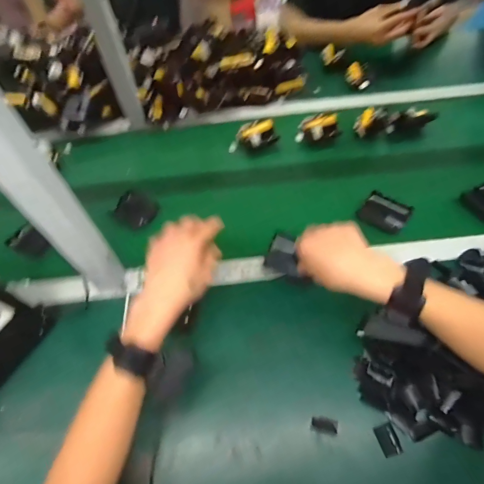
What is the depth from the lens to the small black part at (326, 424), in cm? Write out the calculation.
Edge pixels: (310, 422), (337, 428)
True span parallel to the image plane ≈ 3.5 cm
Span in pixels = √((337 - 310)² + (428 - 422)²) = 28 px
Focal length ≈ 320 px
Depth = focal length × true span / span in pixels = 320 × 3.5 / 28 = 40.0 cm
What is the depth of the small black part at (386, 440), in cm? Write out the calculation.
Edge pixels: (381, 424), (395, 456)
True span parallel to the image plane ≈ 4.3 cm
Span in pixels = √((395 - 381)² + (456 - 424)²) = 35 px
Depth = focal length × true span / span in pixels = 320 × 4.3 / 35 = 39.3 cm
